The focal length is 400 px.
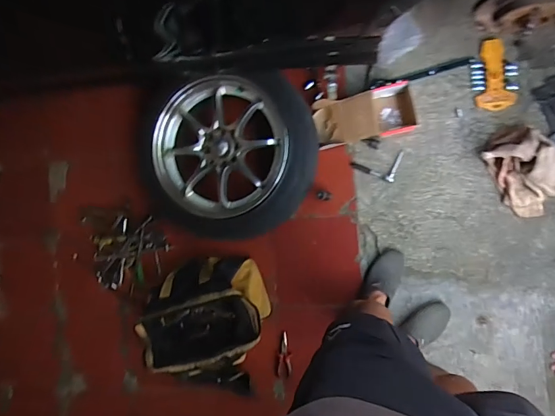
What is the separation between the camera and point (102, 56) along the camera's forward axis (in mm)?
1653

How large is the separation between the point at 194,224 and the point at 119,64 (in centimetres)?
77.9

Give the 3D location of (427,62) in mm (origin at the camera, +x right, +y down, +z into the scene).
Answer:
(500, -483, 1323)

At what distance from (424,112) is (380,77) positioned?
7.41 inches

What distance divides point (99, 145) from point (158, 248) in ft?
2.150

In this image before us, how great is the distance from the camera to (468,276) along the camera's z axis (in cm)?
128.5

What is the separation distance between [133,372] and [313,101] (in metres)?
1.304

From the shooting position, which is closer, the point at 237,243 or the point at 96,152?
the point at 237,243

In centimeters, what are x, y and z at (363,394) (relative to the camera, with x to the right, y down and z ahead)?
(11.7, 25.3, 53.9)

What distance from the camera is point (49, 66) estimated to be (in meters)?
1.648

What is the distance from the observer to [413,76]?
1.342m

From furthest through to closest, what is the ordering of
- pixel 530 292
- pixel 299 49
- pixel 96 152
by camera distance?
pixel 96 152
pixel 299 49
pixel 530 292

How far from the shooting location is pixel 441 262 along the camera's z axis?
1312 millimetres

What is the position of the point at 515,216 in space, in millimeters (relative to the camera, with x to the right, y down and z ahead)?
(763, 27, 1275)

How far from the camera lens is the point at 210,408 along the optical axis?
151.2 cm

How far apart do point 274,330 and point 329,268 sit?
303mm

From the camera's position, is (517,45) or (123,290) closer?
(517,45)

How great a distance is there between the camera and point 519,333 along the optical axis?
124.2 centimetres

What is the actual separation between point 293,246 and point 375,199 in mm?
328

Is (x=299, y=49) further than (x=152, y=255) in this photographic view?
No

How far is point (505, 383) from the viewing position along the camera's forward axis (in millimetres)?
1258

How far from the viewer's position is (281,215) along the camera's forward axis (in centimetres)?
137.6

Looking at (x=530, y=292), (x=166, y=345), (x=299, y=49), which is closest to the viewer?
(x=530, y=292)
